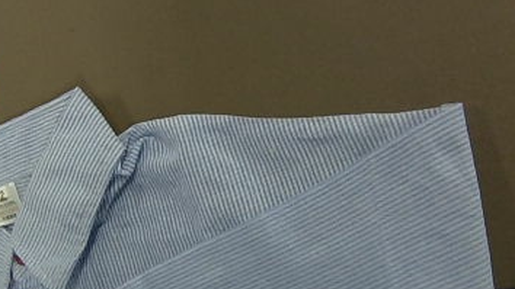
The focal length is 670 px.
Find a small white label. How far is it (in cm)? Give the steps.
Position in the image: (5, 198)
Endpoints: (0, 188), (8, 223)
Apparent size = √((8 - 0)² + (223 - 188)²) = 36 px
Real size ≈ 2.3 cm
Distance = focal length × real size / apparent size = 670 × 2.3 / 36 = 42.8 cm
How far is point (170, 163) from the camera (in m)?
0.380
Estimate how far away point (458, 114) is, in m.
0.319
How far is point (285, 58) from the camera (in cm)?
35.5
